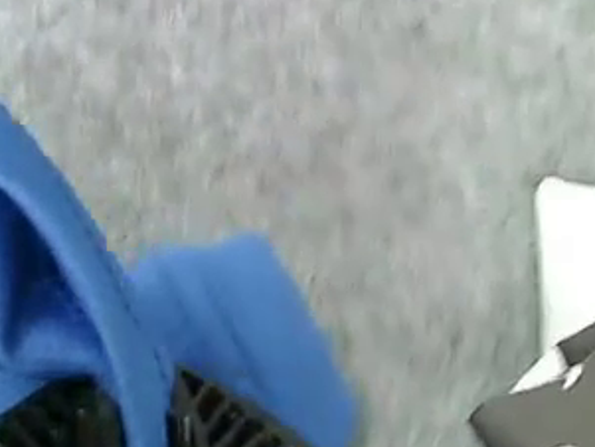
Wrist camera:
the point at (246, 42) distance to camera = 23 cm.
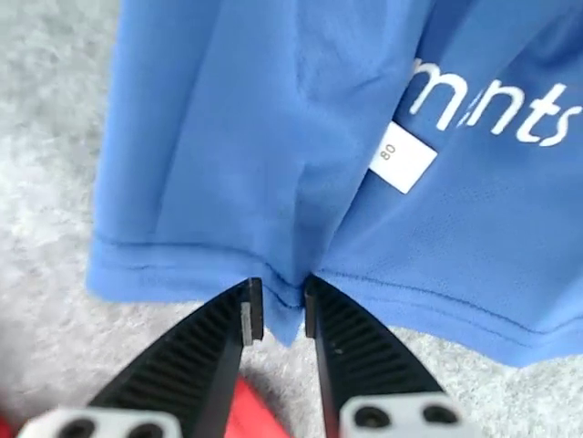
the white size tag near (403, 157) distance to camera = 13 cm.
